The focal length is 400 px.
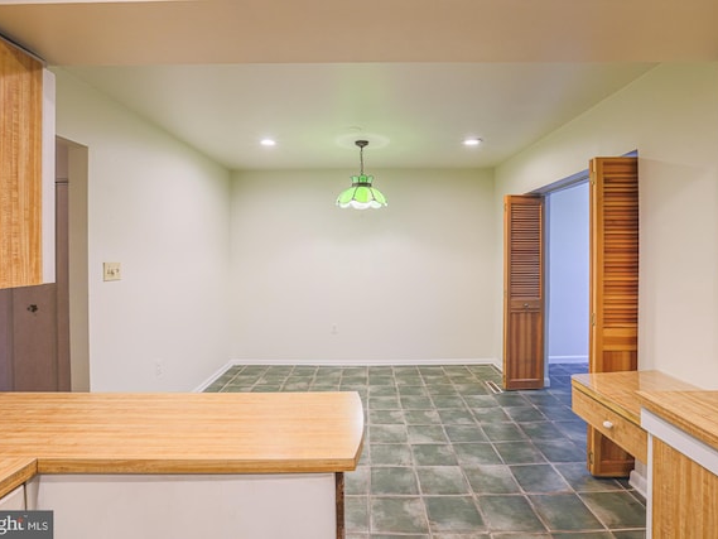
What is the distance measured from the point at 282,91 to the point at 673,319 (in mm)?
2716

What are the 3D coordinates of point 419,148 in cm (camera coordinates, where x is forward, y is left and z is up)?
(411, -62, 124)

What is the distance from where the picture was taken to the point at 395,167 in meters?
5.10

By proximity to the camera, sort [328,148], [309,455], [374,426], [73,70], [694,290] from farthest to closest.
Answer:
[328,148], [374,426], [73,70], [694,290], [309,455]

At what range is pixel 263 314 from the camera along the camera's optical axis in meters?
5.33

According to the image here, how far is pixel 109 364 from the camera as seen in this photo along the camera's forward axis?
2.77 metres

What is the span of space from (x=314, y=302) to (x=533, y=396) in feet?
9.19

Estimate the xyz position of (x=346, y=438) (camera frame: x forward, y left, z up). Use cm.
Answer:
(122, 4, -51)

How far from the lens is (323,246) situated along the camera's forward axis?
5269 mm

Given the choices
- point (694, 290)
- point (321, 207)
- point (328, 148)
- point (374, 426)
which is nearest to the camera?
point (694, 290)

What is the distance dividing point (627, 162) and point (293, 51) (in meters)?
2.17

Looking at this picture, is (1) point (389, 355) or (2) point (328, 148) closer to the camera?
(2) point (328, 148)

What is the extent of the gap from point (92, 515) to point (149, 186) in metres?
2.74

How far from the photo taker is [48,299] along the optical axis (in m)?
2.93

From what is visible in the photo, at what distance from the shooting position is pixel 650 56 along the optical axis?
145cm

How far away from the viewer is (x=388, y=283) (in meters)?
5.25

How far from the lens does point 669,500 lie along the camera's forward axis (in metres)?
1.32

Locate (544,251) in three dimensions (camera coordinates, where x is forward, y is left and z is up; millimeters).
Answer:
(4244, -1984, 187)

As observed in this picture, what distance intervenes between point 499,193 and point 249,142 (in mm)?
3033

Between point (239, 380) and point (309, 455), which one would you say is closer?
point (309, 455)

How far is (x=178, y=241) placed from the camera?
12.6 ft

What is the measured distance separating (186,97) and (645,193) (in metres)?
3.05

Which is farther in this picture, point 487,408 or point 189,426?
point 487,408
